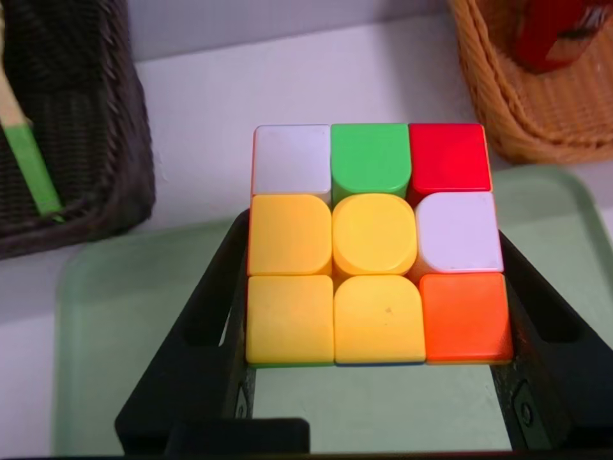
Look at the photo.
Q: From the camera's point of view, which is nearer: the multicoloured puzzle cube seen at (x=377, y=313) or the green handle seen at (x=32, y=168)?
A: The multicoloured puzzle cube is nearer.
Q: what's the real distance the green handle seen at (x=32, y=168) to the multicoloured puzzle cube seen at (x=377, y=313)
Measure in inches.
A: Close to 10.6 inches.
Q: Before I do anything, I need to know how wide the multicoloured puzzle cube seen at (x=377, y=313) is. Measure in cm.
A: I'd say 6.0 centimeters.
